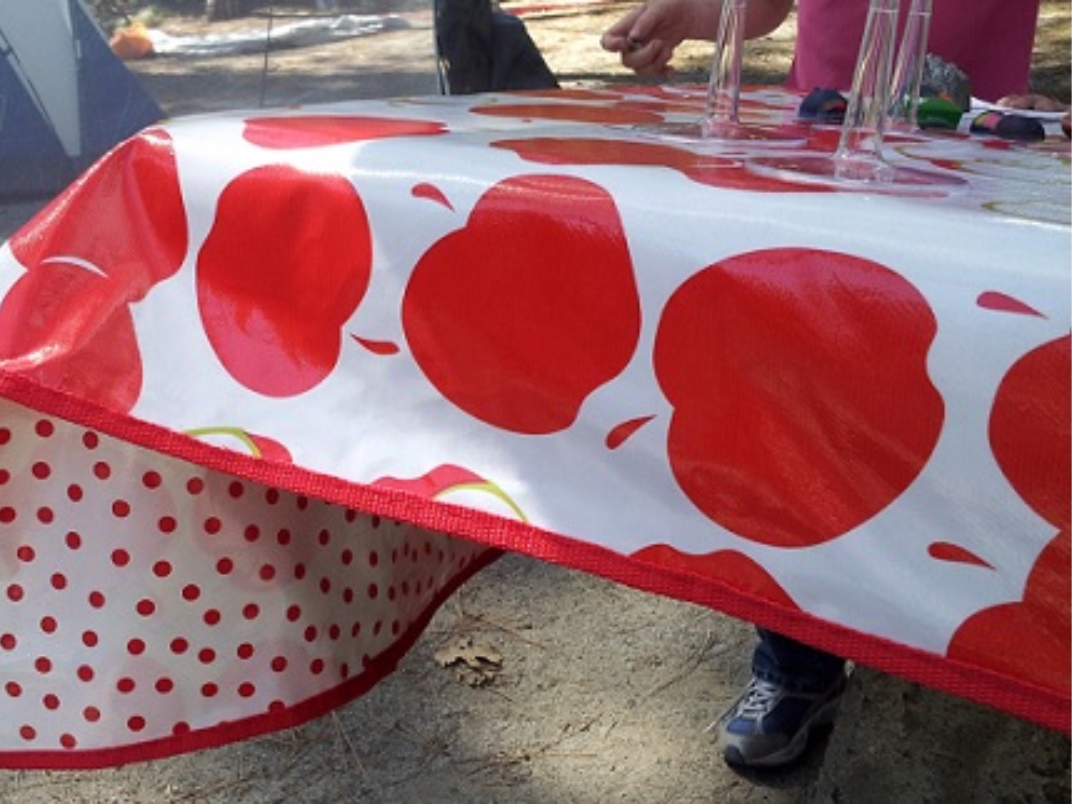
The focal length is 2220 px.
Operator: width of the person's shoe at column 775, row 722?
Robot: 0.11 m
